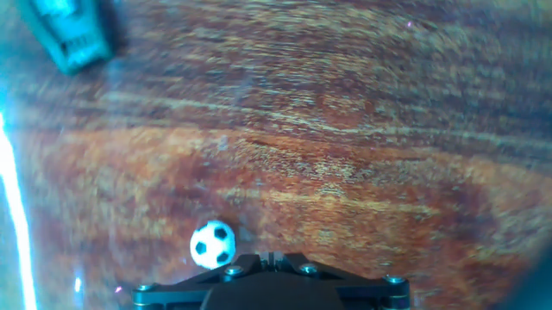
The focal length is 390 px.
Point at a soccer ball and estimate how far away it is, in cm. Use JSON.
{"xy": [213, 238], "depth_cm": 29.0}
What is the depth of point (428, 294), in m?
0.345
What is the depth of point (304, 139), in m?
0.310
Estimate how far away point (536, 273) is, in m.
0.348
